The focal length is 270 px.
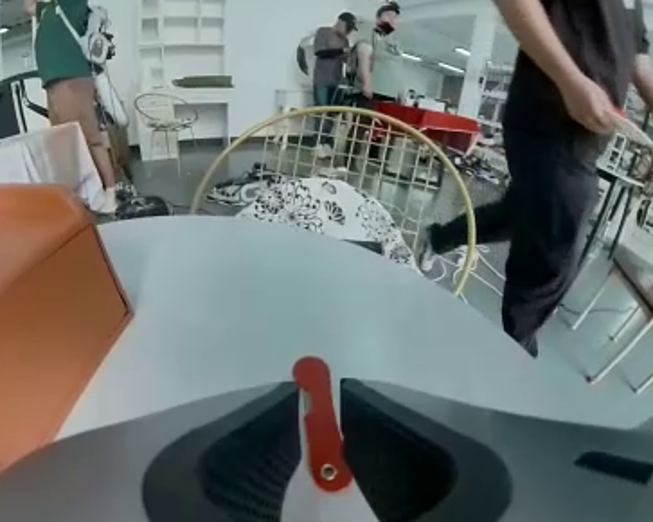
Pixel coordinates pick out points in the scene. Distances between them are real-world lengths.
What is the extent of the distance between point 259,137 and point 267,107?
0.376m

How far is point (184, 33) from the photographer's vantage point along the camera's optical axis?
206.6 centimetres

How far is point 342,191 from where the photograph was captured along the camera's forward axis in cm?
59.6

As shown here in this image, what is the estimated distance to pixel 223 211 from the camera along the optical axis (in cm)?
155.6

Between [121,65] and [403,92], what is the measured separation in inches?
106.74

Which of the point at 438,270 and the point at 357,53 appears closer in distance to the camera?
the point at 438,270

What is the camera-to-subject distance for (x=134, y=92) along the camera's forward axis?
2101 mm

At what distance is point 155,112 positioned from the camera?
213.2cm

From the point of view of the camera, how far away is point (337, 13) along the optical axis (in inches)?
111.17

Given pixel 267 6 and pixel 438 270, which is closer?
pixel 438 270

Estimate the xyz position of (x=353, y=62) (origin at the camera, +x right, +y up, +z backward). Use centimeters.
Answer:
(25.1, 181.7, -215.4)

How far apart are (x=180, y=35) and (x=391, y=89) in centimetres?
217.0

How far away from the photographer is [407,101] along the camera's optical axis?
205.3 cm

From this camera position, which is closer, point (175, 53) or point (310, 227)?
point (310, 227)

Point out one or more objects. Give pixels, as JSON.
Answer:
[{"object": "knife", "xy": [330, 521]}]

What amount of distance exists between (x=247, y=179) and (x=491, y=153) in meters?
3.695

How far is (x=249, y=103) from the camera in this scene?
9.134 feet

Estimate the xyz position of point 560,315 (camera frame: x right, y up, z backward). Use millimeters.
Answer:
(1181, -281, -1122)
